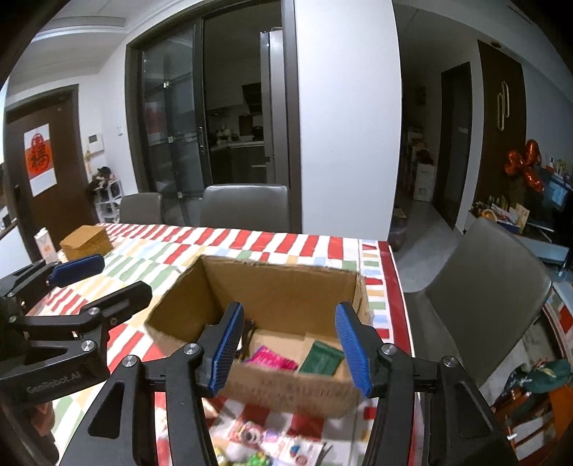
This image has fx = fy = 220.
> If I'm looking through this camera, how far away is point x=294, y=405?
20.1 cm.
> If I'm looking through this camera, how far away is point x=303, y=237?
64.7 cm.
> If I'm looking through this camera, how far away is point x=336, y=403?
17.4 cm.
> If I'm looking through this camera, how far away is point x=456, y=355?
48.5 cm.
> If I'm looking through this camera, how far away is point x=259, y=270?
29.3 cm.
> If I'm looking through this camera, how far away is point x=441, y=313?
61.2 cm.
